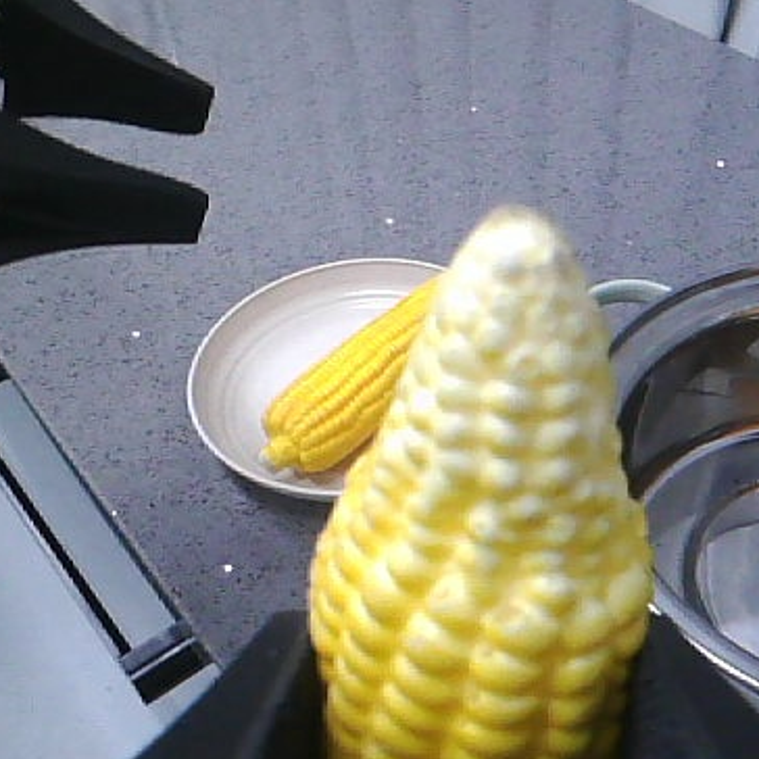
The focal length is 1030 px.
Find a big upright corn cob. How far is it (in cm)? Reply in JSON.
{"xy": [478, 589], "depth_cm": 9.7}
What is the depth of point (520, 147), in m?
0.802
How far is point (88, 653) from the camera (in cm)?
142.0
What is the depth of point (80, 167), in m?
0.319
